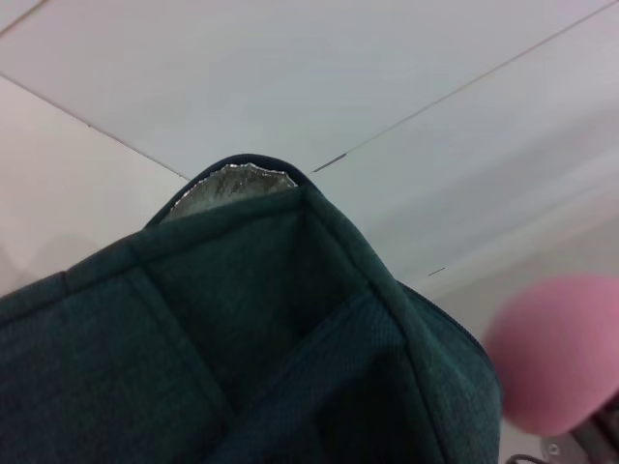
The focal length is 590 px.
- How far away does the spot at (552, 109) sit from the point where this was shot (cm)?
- 76.5 centimetres
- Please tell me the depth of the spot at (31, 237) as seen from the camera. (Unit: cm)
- 35.3 centimetres
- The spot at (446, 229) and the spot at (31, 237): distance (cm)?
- 83.0 centimetres
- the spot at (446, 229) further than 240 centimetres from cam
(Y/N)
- N
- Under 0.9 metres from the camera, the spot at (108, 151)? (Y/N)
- Y
